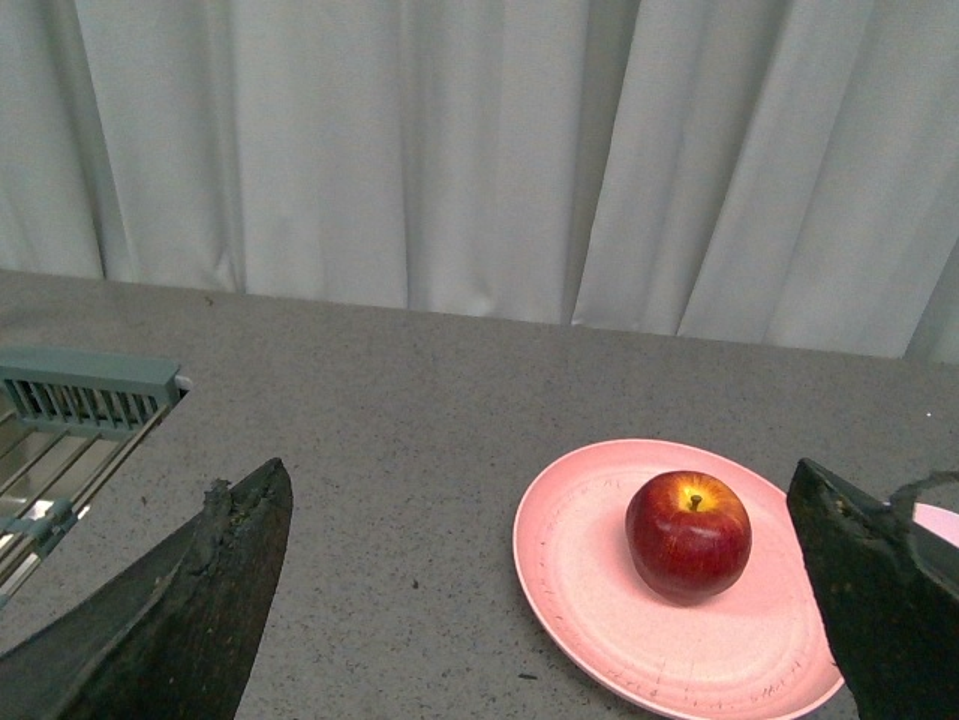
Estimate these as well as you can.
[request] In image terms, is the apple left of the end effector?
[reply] no
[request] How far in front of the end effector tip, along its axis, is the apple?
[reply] 18.8 centimetres
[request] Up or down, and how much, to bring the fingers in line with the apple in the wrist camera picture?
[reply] down by 20.3 centimetres
